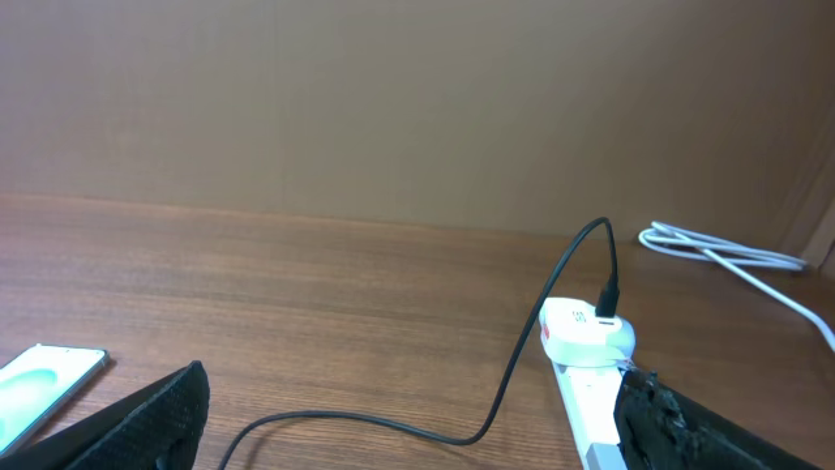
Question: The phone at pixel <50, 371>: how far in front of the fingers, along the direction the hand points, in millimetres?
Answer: Something like 179 millimetres.

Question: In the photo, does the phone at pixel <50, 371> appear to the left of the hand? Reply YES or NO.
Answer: YES.

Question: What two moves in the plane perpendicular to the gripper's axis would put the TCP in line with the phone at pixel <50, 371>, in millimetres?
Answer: Go 284 millimetres to the left and 162 millimetres down.

